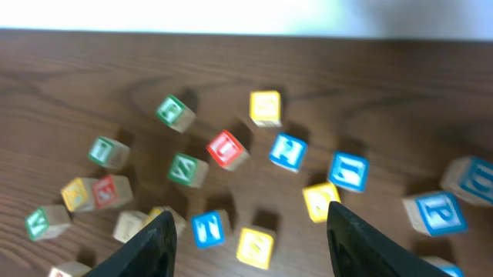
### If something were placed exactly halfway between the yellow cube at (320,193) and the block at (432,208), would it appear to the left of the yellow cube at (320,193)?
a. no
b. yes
a

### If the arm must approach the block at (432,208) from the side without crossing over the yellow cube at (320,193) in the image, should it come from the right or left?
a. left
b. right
b

